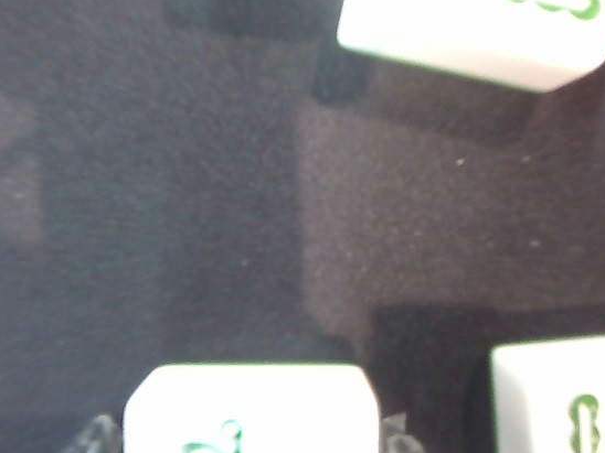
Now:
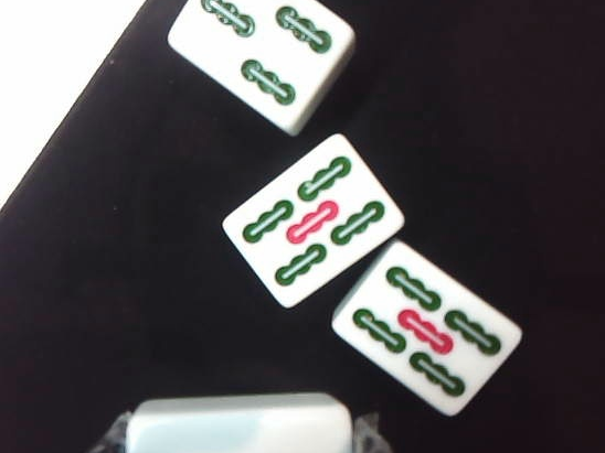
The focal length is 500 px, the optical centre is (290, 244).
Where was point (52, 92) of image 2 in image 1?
out of view
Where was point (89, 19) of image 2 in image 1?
out of view
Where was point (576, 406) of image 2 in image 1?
out of view
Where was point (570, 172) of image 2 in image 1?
out of view
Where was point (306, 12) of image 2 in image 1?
out of view
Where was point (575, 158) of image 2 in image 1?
out of view
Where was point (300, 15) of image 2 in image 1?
out of view
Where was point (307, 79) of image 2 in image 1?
out of view
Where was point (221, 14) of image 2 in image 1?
out of view
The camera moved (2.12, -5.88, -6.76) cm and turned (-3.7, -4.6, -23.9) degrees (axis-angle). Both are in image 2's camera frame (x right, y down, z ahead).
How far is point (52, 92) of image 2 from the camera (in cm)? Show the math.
Same point in image 1: out of view, so can't triangulate
Depth ≈ 17.8 cm
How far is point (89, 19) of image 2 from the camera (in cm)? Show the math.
Same point in image 1: out of view, so can't triangulate
Depth ≈ 17.3 cm
